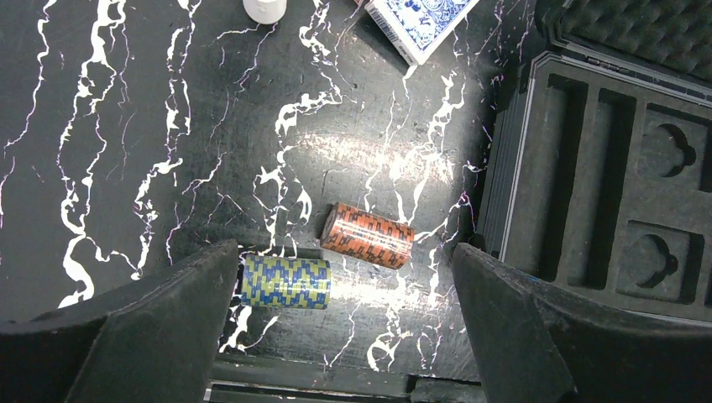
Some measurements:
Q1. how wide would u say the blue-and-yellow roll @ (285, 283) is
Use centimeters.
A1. 3.6 cm.

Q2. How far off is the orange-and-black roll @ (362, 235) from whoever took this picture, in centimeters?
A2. 28.3 cm.

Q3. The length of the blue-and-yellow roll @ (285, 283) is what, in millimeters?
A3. 65 mm.

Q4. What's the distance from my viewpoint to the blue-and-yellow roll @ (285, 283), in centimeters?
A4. 27.2 cm.

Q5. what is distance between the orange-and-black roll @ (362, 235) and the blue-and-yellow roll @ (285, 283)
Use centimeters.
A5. 6.8 cm.

